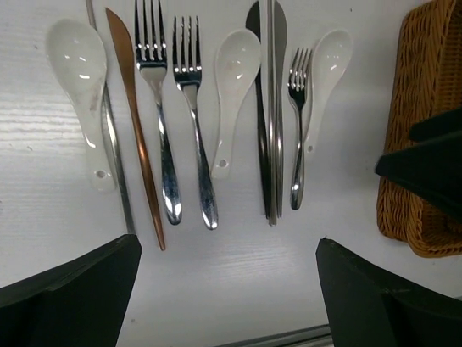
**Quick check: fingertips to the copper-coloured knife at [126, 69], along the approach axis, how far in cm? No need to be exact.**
19

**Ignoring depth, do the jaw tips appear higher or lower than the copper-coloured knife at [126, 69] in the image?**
lower

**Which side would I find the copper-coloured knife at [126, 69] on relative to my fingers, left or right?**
left

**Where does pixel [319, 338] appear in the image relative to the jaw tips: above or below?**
below

